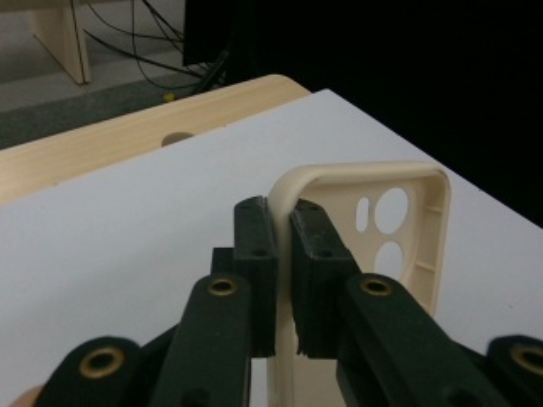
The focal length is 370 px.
1. Say how far the surface at (445, 277) is from the surface at (228, 97). Report lengths in m. No need to be exact. Number only.
0.36
2. Report the depth value at the surface at (133, 182). Report lengths in m. No need to be exact. Number only.
0.35
3. Which is closer: the surface at (228, 97), the surface at (167, 151)?
surface at (167, 151)
4. Depth of the surface at (179, 278) from the viewer in m? No need to be exact. Number only.
0.29
5. Depth estimate for the surface at (82, 328), please. Report lengths in m. No need to be exact. Number only.
0.25
6. How much distance separates the camera from the surface at (445, 277) in m? No need to be exact. Number only.
0.35
7. How far away from the viewer does the surface at (11, 129) sit in m? No need to be exact. Number only.
1.29
